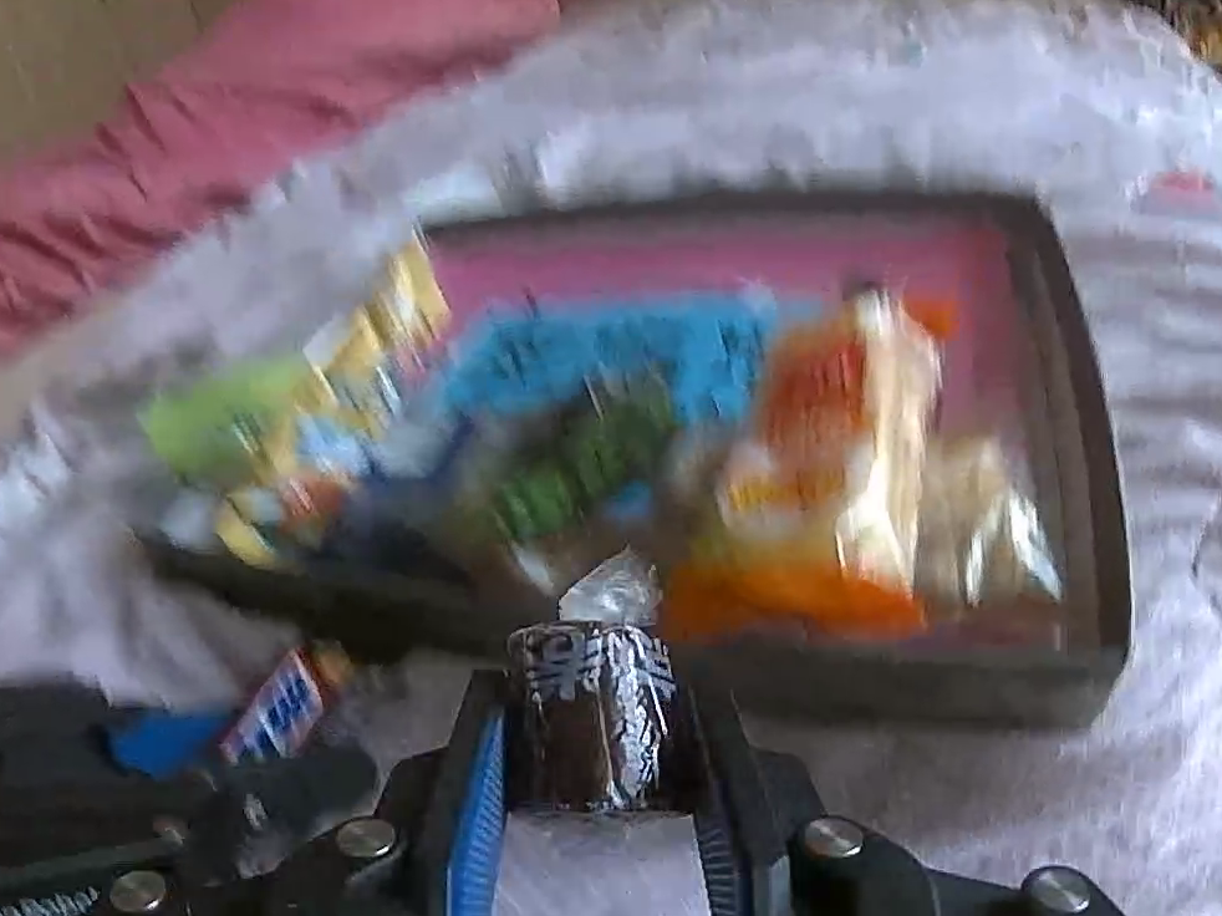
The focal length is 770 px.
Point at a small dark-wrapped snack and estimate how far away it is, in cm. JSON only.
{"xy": [594, 721], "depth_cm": 10.8}
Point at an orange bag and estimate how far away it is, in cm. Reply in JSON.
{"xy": [836, 447], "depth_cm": 14.7}
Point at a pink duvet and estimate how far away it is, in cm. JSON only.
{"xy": [264, 123], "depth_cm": 68.1}
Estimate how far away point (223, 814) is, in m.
0.13
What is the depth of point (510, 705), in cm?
11.4
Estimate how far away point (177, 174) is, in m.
0.64
